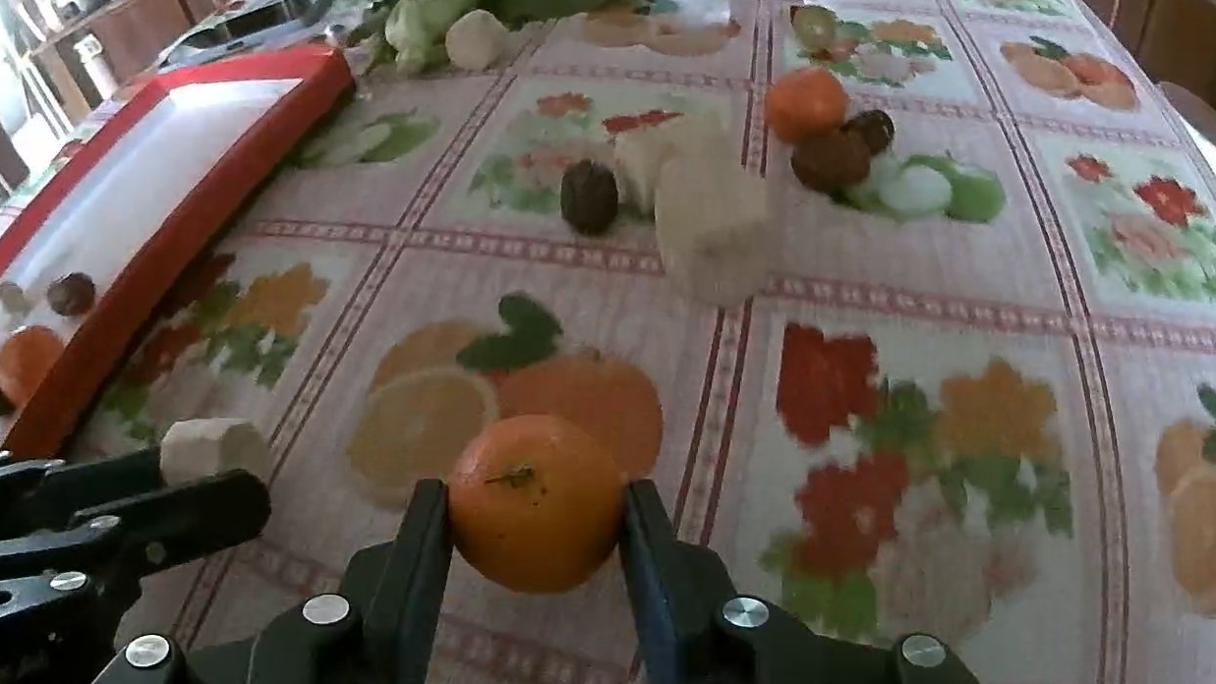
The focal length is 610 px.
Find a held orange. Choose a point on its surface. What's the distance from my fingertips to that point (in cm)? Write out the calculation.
Where the fingertips would meet: pixel (533, 508), depth ~ 12.9 cm
Held orange: pixel (536, 517), depth ~ 10.3 cm
Ahead = object depth - fingertip depth = 10.3 - 12.9 = -2.6 cm
Right of the fingertips ~ 0.0 cm
Down from the fingertips ~ -0.6 cm
Straight-line distance = sqrt(ahead**2 + right**2 + down**2) = sqrt((-2.6)**2 + 0.0**2 + (-0.6)**2) = 2.7 cm
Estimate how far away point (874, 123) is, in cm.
19.2
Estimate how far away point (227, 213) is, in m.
0.24
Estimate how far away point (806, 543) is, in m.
0.13
